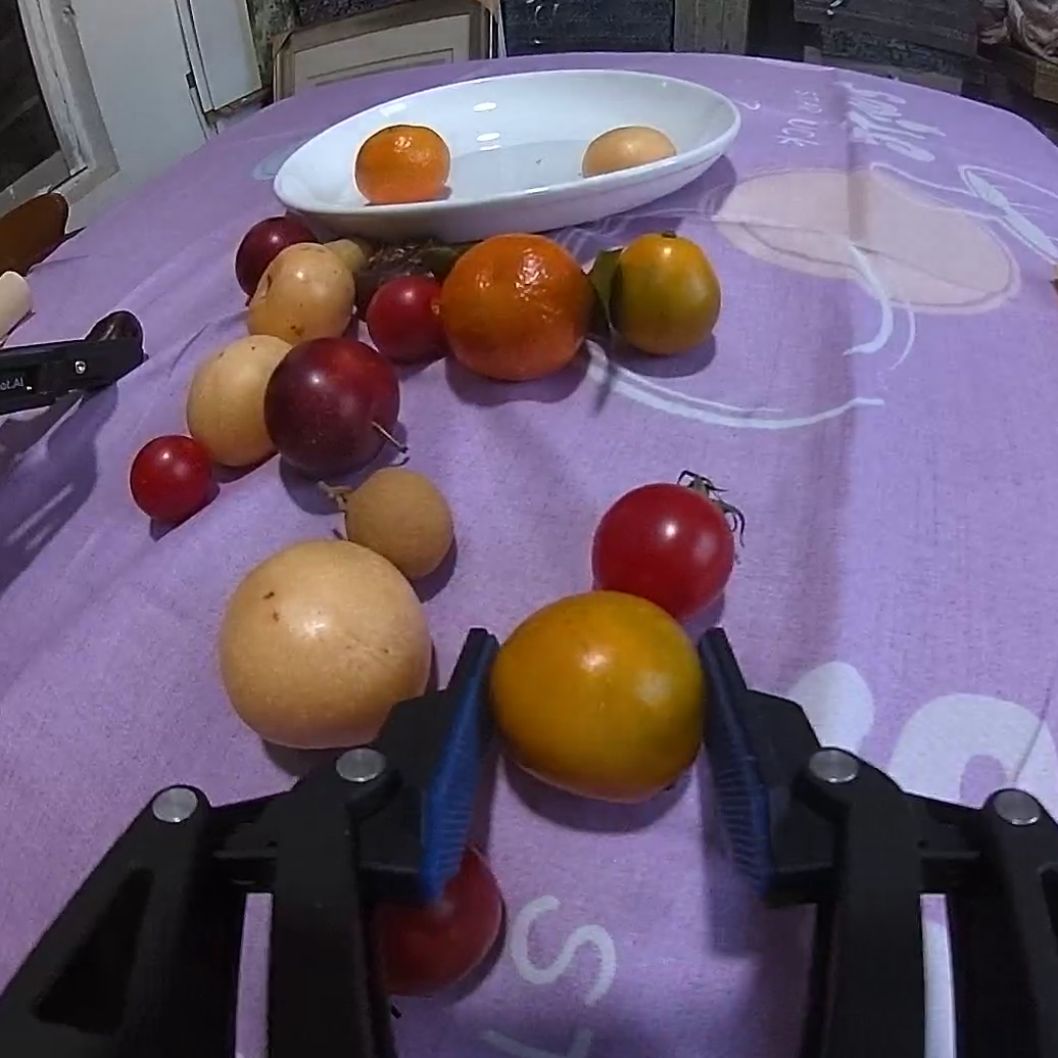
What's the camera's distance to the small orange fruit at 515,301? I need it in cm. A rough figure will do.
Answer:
17cm
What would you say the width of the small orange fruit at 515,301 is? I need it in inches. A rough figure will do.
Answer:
2in
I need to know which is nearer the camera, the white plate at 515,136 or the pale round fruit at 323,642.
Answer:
The pale round fruit
